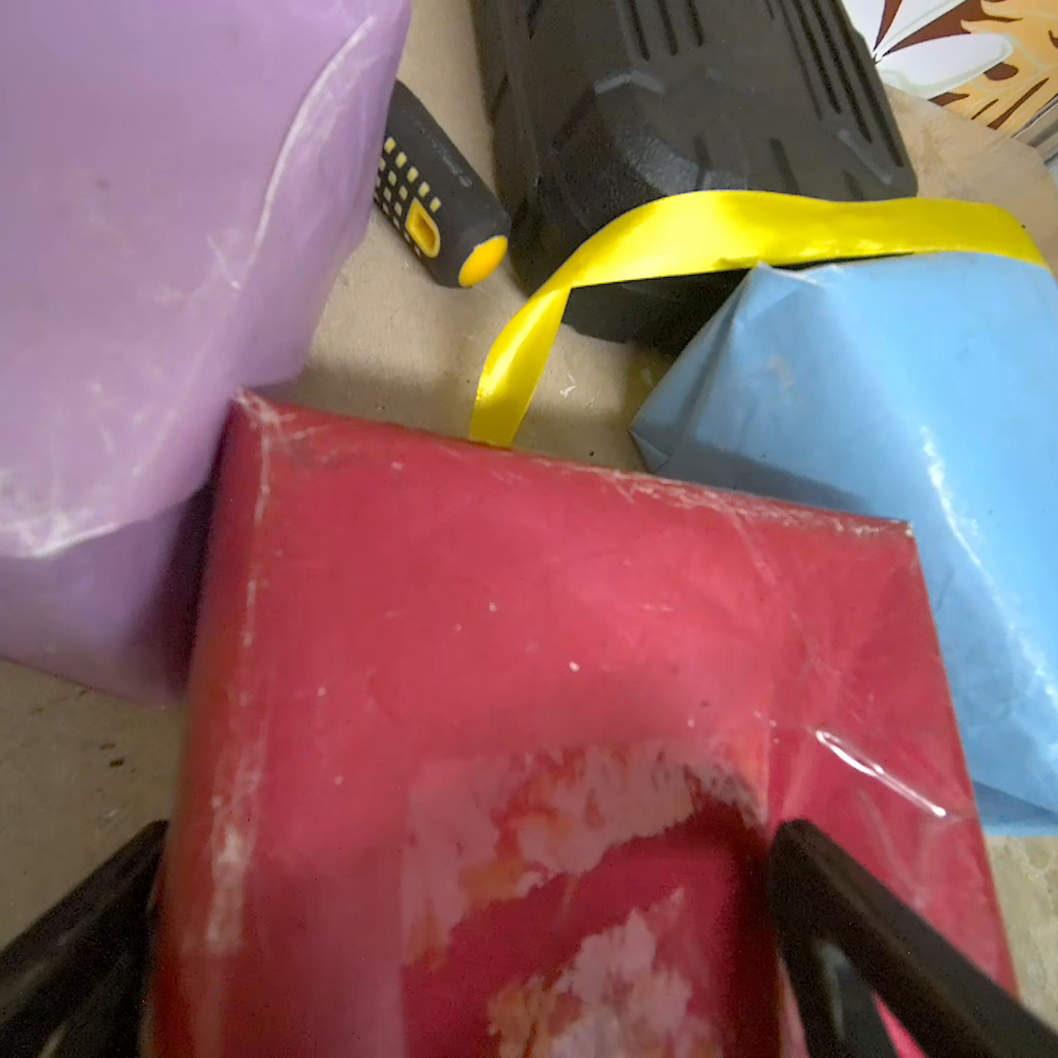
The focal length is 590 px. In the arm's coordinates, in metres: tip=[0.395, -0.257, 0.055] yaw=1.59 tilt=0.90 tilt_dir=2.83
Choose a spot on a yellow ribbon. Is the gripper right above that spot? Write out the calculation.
Yellow ribbon: pixel (692, 233)
Spot straight below the gripper: (485, 858)
Offset right in the image ~ 0.049 m
Offset up in the image ~ 0.127 m
Image right, in the arm's axes = (cos(yaw), sin(yaw)) = (cos(1.59), sin(1.59)) = (-0.019, 1.000)
Image up, in the arm's axes = (-sin(yaw), cos(yaw)) = (-1.000, -0.019)
Move = offset right * image right + offset up * image up = 0.049 * (-0.019, 1.000) + 0.127 * (-1.000, -0.019) = (-0.128, 0.047) m
Goal = tip + move = (0.395, -0.257) + (-0.128, 0.047) = (0.267, -0.210) m
Distance to move = sqrt((-0.128)**2 + 0.047**2) = 0.136 m
Lined up (within 0.02 m)? 0.136 >= 0.02, so no
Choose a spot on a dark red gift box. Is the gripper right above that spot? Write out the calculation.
Dark red gift box: pixel (539, 674)
Spot straight below the gripper: (485, 858)
Offset right in the image ~ -0.003 m
Offset up in the image ~ 0.024 m
Image right, in the arm's axes = (cos(yaw), sin(yaw)) = (cos(1.59), sin(1.59)) = (-0.019, 1.000)
Image up, in the arm's axes = (-sin(yaw), cos(yaw)) = (-1.000, -0.019)
Move = offset right * image right + offset up * image up = -0.003 * (-0.019, 1.000) + 0.024 * (-1.000, -0.019) = (-0.024, -0.003) m
Goal = tip + move = (0.395, -0.257) + (-0.024, -0.003) = (0.371, -0.260) m
Distance to move = sqrt((-0.024)**2 + (-0.003)**2) = 0.024 m
Lined up (within 0.02 m)? 0.024 >= 0.02, so no
